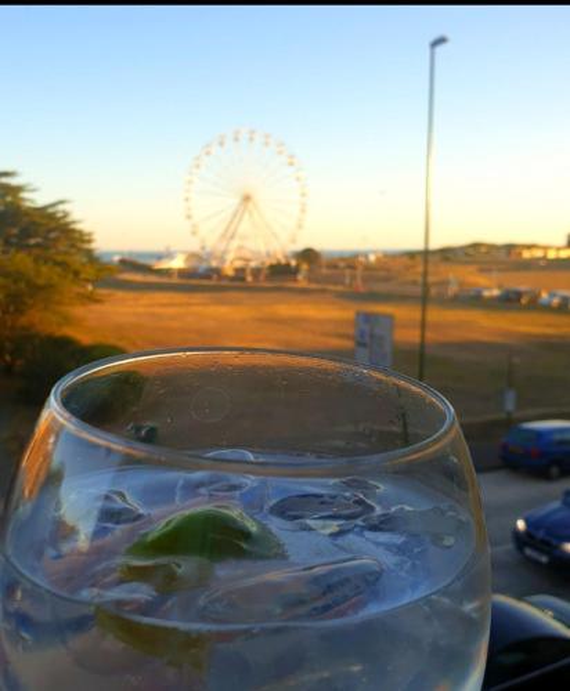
Tip to tip, the glass rim near (259, 463) measures about 7 cm.
The estimated depth of the ice cube near (295, 593) from the camera is 21 cm.
